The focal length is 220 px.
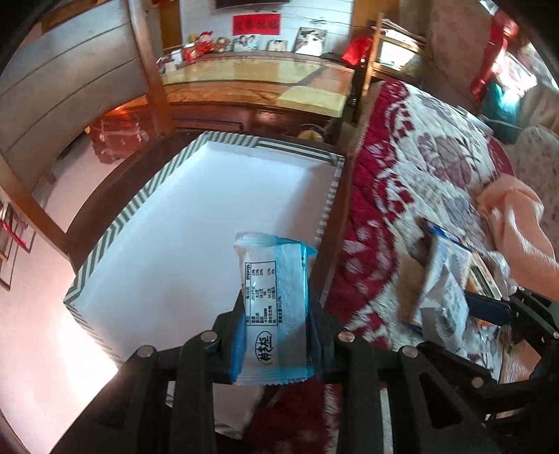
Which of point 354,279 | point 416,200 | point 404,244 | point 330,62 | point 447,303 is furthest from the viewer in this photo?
point 330,62

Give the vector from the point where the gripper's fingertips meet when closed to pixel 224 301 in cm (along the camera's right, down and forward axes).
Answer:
(-4.8, 2.1, 5.9)

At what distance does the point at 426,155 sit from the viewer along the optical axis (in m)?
0.375

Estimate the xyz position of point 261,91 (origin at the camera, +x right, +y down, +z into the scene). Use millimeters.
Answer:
(-40, -409, 483)

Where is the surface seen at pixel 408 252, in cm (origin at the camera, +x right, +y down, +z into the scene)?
(16.9, 1.5, 23.9)

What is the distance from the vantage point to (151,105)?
317 mm

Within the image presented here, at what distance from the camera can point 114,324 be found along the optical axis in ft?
0.531

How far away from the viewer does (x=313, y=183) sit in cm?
28.1

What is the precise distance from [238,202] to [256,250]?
0.163 m

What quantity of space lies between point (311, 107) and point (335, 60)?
129.3 cm

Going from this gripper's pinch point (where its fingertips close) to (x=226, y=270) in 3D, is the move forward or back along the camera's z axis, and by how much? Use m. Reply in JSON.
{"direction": "forward", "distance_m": 0.078}

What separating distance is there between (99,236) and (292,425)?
0.333m

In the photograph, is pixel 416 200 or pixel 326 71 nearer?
pixel 416 200

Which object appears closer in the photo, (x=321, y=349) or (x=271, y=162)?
(x=321, y=349)

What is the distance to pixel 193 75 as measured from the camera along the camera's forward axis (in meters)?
0.669

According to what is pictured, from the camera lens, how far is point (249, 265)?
0.107 meters

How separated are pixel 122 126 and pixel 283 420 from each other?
3.849ft

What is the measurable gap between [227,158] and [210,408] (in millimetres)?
323

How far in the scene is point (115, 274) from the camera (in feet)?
0.631

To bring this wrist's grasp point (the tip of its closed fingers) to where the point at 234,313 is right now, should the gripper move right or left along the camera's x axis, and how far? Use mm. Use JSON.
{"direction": "left", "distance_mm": 19}

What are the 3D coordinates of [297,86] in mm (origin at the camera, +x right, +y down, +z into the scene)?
(63, -465, 524)

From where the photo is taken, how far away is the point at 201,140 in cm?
30.5

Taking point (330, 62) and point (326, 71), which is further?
point (330, 62)

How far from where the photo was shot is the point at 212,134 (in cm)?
30.7

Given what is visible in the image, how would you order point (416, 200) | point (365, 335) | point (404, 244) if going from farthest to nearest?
point (416, 200) → point (404, 244) → point (365, 335)

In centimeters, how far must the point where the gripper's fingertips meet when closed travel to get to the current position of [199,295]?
9.7

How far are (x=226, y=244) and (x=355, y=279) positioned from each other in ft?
0.479
